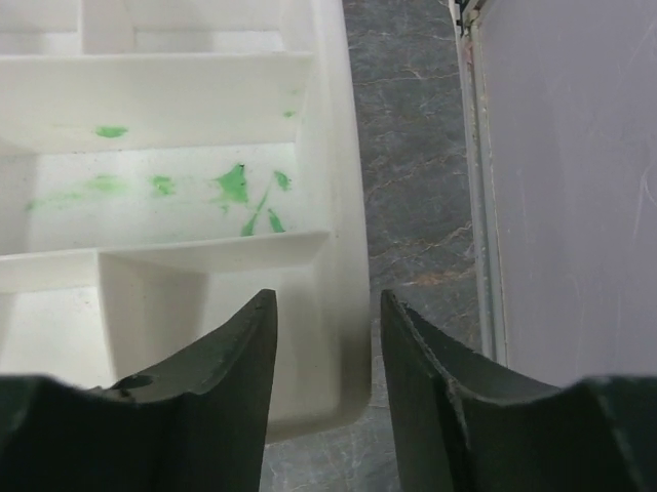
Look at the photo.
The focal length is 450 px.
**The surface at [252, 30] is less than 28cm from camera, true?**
Yes.

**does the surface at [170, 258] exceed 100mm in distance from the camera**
Yes.

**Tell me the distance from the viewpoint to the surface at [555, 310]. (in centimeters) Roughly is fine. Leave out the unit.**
36

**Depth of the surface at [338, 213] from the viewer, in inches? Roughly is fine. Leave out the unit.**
5

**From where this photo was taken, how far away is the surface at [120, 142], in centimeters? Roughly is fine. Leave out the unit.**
17

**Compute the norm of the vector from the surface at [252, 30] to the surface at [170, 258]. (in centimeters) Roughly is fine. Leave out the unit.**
11

